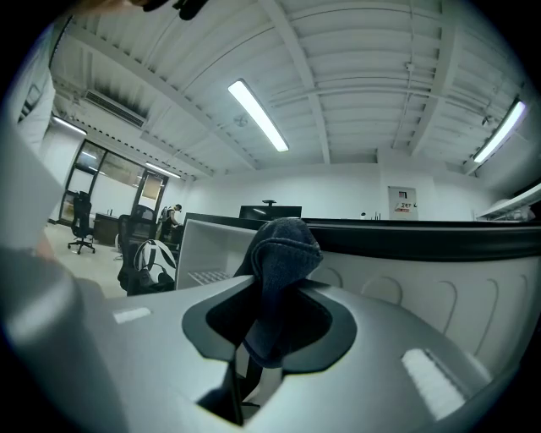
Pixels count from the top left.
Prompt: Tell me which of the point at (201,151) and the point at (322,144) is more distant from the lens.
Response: The point at (201,151)

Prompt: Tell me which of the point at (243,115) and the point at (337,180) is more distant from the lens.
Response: The point at (337,180)

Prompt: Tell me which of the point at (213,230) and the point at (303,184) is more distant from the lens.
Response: The point at (303,184)

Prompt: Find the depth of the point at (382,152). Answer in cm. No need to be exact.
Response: 166cm

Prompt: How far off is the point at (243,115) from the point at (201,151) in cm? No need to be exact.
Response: 204cm

